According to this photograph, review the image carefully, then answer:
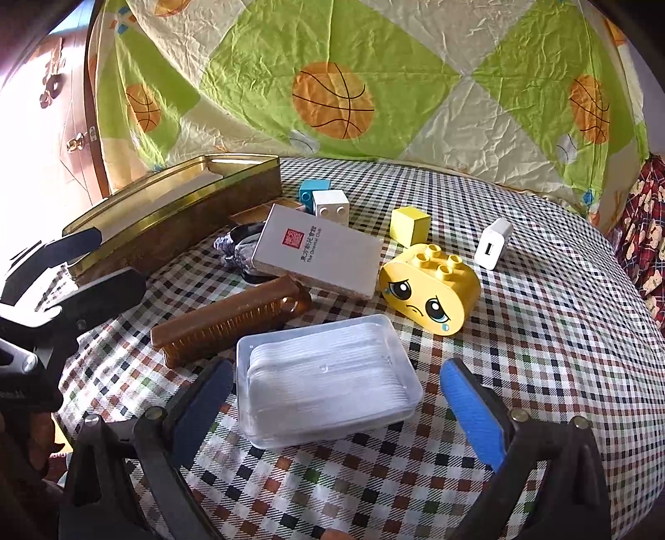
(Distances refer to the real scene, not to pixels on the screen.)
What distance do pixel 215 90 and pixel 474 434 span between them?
2.142 feet

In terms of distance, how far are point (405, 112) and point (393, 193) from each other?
19.0 centimetres

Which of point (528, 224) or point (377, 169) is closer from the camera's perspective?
point (528, 224)

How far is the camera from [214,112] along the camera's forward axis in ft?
1.432

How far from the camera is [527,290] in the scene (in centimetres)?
18.5

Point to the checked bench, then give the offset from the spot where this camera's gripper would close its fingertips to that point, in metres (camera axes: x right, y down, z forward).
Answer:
[540, 332], offset (0.156, -0.001, 0.017)

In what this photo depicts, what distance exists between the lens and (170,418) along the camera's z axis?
61mm

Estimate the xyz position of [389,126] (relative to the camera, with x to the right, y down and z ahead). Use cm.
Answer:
(9.9, -29.2, 39.5)

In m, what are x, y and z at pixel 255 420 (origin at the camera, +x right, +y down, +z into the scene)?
(-0.033, 0.056, 0.092)

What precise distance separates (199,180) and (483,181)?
20.96 inches

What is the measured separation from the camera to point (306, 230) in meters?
0.156

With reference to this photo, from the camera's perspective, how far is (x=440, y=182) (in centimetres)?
39.5

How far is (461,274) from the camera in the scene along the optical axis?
0.138m

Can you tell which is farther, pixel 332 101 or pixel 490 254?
pixel 332 101

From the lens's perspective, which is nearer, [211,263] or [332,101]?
[211,263]

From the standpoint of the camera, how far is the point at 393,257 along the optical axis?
21.7 centimetres

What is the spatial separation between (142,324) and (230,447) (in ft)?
0.387

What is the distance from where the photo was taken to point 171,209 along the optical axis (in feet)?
0.634
